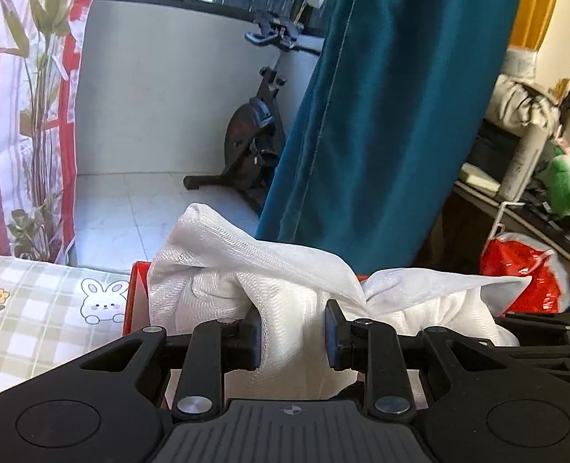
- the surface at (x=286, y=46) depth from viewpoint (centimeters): 141
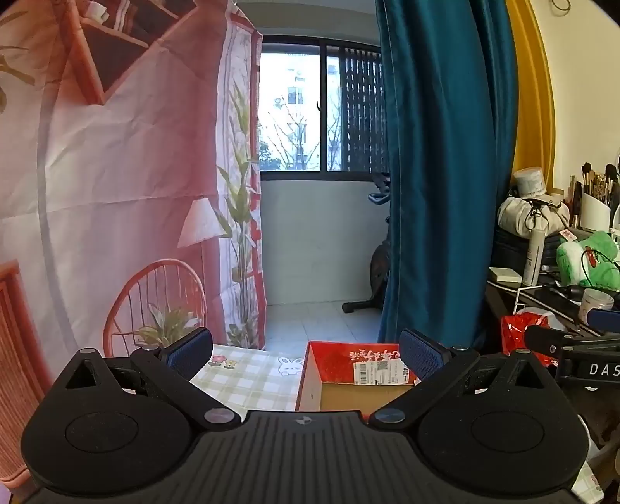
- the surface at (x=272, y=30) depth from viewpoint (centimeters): 175
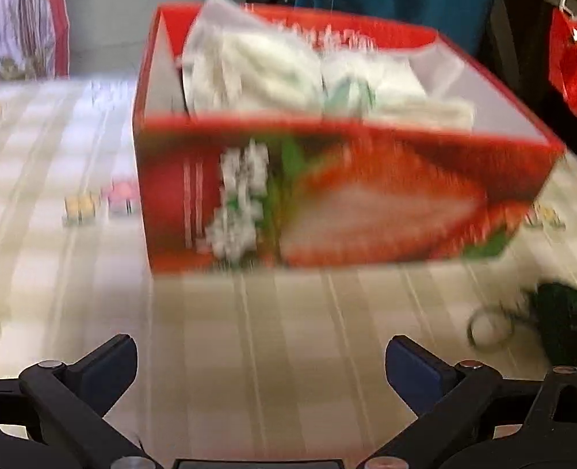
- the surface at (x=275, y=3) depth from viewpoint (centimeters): 155
